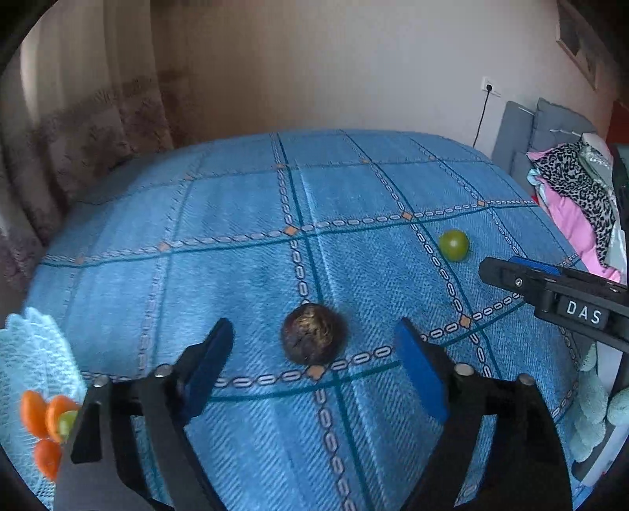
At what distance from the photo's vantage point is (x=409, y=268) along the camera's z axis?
0.199m

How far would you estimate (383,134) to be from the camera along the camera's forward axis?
0.418m

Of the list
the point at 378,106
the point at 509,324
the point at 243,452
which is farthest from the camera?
the point at 378,106

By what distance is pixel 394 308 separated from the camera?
0.569 feet

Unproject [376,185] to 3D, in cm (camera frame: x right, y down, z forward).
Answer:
(7.8, -8.8, 27.9)

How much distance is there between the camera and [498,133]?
102.1 centimetres

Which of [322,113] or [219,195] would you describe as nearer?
[219,195]

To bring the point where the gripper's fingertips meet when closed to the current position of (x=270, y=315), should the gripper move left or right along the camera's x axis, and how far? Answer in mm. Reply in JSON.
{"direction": "left", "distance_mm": 30}

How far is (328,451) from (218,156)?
0.384 metres

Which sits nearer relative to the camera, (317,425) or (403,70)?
(317,425)

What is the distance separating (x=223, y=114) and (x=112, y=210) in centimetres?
83.0

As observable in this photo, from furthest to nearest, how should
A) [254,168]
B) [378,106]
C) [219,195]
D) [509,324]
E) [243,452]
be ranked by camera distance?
[378,106], [254,168], [219,195], [509,324], [243,452]

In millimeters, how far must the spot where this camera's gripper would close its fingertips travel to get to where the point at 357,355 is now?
46

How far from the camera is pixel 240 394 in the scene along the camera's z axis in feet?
0.418

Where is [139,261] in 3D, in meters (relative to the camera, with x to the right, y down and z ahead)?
(-0.164, 0.003, 0.188)

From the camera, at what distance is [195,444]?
0.328ft

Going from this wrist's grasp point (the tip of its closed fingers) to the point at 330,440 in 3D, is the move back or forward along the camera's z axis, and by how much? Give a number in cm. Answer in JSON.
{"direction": "back", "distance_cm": 1.9}

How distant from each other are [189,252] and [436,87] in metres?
1.279

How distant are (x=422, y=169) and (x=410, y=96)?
35.81 inches

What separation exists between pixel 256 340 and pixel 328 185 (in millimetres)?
195

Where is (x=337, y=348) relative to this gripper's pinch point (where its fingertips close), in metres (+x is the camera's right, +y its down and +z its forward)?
(0.016, 0.021, 0.013)

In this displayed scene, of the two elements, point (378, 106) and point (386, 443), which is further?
point (378, 106)

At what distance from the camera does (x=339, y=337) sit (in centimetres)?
14.5

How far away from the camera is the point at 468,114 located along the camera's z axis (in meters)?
0.950

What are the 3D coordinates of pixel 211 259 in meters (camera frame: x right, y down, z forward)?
(-0.087, 0.001, 0.196)

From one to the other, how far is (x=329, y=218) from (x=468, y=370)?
190 millimetres

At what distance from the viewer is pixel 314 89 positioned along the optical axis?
0.845 m
